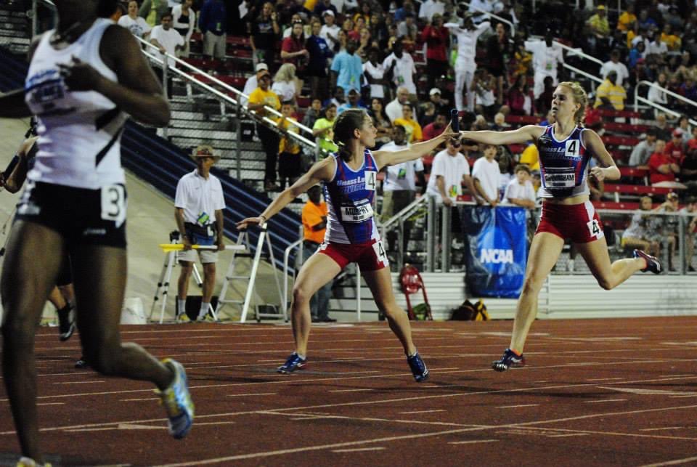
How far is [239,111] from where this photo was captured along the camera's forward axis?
20703 mm

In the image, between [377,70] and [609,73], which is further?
[609,73]

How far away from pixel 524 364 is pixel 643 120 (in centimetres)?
1978

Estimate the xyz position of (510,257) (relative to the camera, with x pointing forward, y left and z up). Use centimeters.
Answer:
(2039, -261, -39)

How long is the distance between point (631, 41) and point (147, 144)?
17318 mm

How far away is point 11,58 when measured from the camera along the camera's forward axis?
20.5 m

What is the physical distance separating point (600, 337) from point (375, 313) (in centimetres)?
408

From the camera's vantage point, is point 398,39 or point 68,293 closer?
point 68,293

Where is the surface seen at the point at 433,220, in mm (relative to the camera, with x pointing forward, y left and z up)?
(19500, -1312, 201)

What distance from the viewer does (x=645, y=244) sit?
72.5 feet

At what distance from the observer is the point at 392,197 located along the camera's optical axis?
63.6 ft

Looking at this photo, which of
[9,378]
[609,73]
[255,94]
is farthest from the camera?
[609,73]

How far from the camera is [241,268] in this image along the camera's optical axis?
19438 millimetres

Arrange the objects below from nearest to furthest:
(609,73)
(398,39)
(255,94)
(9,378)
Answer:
(9,378), (255,94), (398,39), (609,73)

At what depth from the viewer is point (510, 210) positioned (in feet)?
66.1

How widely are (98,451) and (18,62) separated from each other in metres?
15.4

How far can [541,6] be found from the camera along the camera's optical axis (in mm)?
33188

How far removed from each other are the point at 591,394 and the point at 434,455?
3307 mm

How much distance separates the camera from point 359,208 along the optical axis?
33.6ft

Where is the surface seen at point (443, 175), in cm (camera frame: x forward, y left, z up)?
(1939, -146, 89)

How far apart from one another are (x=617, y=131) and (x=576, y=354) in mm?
16718

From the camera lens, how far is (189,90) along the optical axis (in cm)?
2105

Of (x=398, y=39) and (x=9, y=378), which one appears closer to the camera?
(x=9, y=378)
